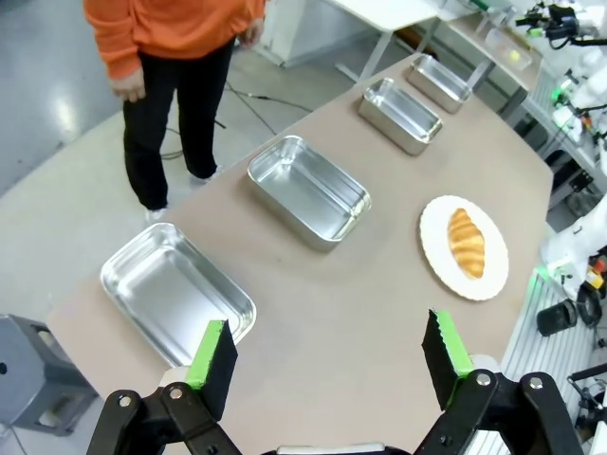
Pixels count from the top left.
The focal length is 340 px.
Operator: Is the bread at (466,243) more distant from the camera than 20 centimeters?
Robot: Yes
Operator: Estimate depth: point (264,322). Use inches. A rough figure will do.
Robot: Approximately 18 inches
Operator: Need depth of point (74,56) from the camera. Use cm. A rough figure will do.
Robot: Approximately 171 centimeters
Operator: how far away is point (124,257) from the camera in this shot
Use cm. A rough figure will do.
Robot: Approximately 40 centimeters
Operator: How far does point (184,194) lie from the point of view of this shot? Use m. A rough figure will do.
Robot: Approximately 1.50 meters
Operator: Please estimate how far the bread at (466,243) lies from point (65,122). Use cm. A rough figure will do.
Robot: Approximately 194 centimeters
